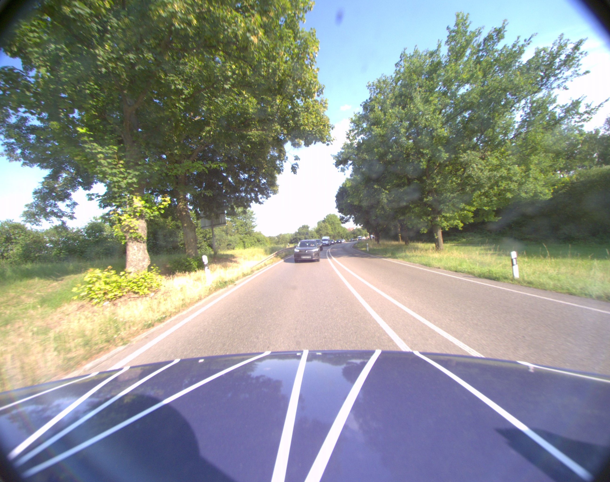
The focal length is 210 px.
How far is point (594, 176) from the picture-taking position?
22004mm

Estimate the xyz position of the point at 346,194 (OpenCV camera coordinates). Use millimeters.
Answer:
(7187, -8782, 38299)

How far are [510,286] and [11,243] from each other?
28.9 m

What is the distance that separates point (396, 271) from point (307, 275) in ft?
14.5

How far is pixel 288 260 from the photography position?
59.5ft

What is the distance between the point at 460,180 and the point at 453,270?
10.1 meters

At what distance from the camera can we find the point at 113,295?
5.05 metres

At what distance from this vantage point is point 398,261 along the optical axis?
15.4 m

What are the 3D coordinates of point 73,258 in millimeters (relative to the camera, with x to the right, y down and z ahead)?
(-17655, 1158, 16231)

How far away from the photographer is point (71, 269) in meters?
8.99

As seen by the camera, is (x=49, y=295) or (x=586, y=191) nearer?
(x=49, y=295)

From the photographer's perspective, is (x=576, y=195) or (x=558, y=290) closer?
(x=558, y=290)

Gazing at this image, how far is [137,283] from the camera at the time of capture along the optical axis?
537 cm

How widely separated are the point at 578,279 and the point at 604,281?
63cm

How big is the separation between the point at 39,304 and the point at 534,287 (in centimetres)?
1372

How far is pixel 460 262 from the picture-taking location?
12.1 metres

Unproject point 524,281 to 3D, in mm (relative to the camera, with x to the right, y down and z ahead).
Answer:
(7139, 1249, 7004)

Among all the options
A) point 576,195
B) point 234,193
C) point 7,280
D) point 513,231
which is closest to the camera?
point 7,280

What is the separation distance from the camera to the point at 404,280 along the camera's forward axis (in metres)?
8.31

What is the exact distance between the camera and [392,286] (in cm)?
742

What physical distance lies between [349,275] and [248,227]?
33.0 meters

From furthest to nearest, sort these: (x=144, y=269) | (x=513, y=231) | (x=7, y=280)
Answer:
(x=513, y=231)
(x=7, y=280)
(x=144, y=269)

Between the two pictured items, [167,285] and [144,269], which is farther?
[167,285]
